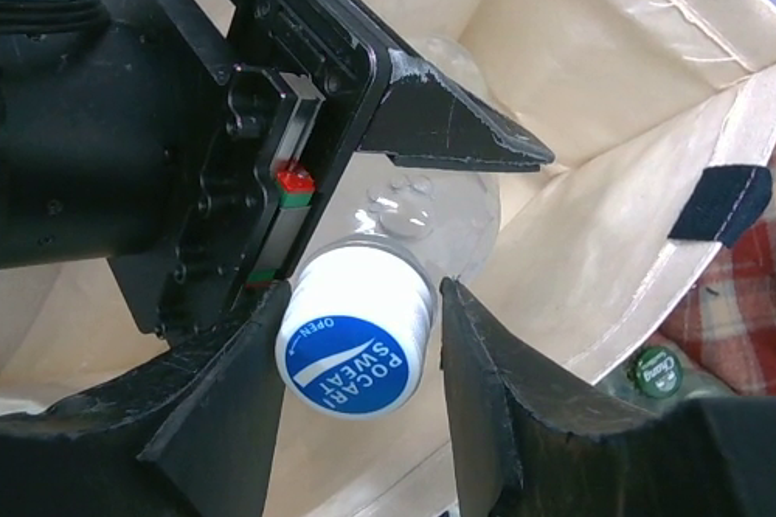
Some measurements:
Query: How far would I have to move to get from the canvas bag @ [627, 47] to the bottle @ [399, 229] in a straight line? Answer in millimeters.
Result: 225 millimeters
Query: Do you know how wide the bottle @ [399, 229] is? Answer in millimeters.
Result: 32 millimeters
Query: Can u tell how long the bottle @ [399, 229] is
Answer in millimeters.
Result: 61 millimeters
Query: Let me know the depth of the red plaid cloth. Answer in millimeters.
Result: 467 millimeters
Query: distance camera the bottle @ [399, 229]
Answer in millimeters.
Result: 143 millimeters
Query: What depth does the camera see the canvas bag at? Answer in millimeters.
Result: 310 millimeters
